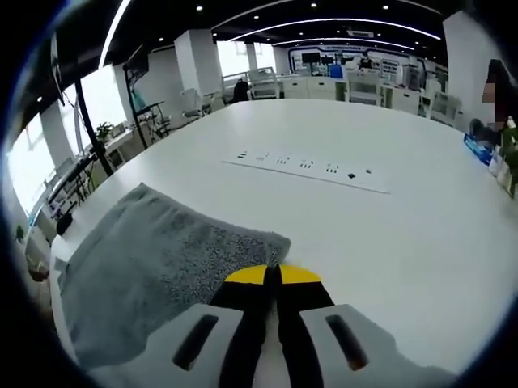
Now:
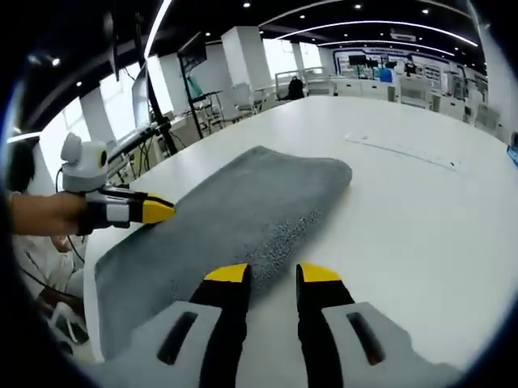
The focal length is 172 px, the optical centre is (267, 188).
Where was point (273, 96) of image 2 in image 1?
[218, 101]
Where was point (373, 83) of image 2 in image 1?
[321, 80]
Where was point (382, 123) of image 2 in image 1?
[281, 130]
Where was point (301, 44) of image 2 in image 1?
[255, 45]
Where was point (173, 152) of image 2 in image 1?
[110, 173]
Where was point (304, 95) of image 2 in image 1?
[249, 98]
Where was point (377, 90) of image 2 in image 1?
[324, 86]
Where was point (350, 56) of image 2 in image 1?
[304, 55]
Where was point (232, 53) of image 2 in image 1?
[184, 58]
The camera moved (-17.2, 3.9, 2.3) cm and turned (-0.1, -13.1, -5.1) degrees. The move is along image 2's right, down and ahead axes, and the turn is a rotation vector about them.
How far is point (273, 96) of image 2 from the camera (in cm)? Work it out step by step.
In image 1: (218, 101)
Lens distortion: too large to triangulate
Depth by eye ≈ 289.9 cm
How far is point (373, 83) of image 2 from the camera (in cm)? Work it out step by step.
In image 1: (321, 80)
Lens distortion: too large to triangulate
Depth by eye ≈ 171.2 cm
